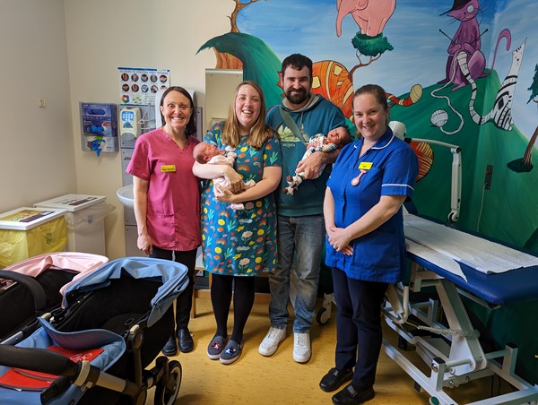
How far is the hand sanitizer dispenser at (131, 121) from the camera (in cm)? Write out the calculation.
Endpoints: (130, 106), (130, 140)
Physical size ≈ 26.4 cm
Size in the image = 140 − 106 = 34 px
Focal length ≈ 350 px
Distance = focal length × physical size / size in the image = 350 × 26.4 / 34 = 271.8 cm
